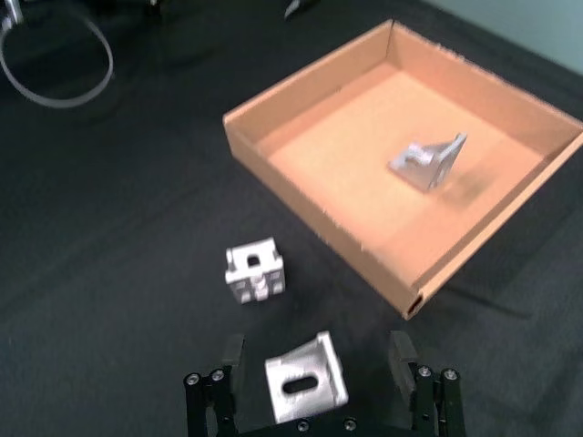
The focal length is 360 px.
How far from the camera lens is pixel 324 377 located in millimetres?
212

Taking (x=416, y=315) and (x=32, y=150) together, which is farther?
(x=32, y=150)

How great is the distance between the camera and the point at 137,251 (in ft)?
0.885

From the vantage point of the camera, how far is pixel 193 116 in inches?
13.53

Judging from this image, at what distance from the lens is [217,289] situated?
0.252m

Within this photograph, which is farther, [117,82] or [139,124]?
[117,82]

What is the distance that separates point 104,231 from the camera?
280mm

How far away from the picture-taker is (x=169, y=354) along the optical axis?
23.0 cm

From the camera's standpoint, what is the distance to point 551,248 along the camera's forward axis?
0.262 meters

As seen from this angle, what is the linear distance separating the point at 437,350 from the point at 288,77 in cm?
28.8

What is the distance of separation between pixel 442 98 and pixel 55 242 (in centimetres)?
36.2

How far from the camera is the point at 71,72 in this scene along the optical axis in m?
0.382

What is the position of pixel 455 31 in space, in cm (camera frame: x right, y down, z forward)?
(18.6, -21.3, 40.2)

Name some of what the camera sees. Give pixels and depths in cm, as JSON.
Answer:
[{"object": "box", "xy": [319, 224], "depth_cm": 25.8}]

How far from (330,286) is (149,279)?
0.424 ft

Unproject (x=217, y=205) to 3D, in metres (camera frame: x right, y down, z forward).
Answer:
(-0.059, -0.011, 0.290)

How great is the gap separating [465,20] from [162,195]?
0.392 metres
